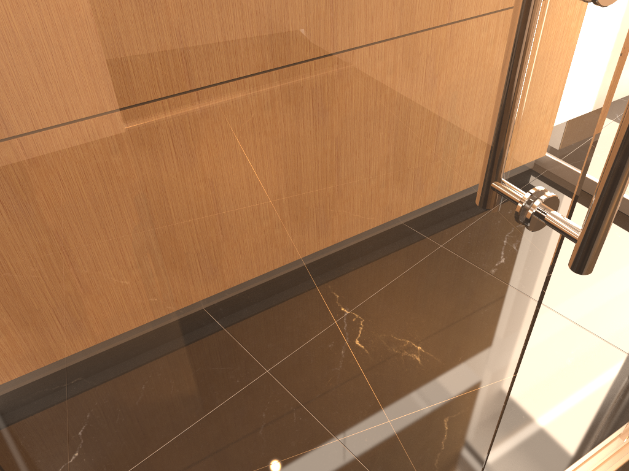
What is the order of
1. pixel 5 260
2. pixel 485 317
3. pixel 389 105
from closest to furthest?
pixel 5 260
pixel 389 105
pixel 485 317

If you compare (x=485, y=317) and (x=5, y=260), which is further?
(x=485, y=317)

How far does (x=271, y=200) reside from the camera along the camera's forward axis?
1.27 feet

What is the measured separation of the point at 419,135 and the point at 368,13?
12cm

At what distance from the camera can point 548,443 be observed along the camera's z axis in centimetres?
172

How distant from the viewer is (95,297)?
0.35 m

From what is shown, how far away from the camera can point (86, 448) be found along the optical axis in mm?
427

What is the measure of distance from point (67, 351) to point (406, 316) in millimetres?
337

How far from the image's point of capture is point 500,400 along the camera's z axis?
0.88m

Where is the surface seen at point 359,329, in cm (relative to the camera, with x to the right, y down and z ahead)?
(4, 9, 54)

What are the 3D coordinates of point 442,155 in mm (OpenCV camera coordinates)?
(109, -68, 463)

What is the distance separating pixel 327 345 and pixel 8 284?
29 centimetres

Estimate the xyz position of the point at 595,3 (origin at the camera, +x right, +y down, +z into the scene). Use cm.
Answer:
(23, -19, 45)

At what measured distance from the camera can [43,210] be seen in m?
0.30

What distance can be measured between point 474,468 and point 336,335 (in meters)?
0.65

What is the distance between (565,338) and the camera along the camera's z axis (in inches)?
80.2

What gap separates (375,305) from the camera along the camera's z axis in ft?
1.75

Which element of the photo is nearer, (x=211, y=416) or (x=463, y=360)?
(x=211, y=416)

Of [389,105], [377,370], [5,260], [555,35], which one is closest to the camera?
[5,260]

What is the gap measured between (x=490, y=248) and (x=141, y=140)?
0.41m

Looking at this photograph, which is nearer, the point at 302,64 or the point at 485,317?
the point at 302,64

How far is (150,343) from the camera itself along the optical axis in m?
0.40

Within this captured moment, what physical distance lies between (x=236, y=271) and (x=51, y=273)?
0.42 feet
